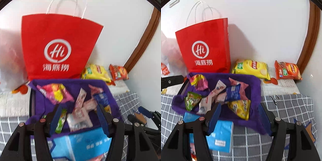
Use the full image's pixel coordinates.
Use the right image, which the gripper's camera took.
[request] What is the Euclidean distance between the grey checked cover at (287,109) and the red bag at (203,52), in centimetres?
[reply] 41.5 centimetres
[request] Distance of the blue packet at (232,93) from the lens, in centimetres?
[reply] 22.6 centimetres
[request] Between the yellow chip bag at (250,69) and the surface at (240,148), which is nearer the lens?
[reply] the surface at (240,148)
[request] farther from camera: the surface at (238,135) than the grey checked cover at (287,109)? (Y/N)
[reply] N
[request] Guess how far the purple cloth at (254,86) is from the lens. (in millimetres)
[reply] 303 millimetres
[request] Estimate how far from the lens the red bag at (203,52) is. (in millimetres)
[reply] 274 millimetres
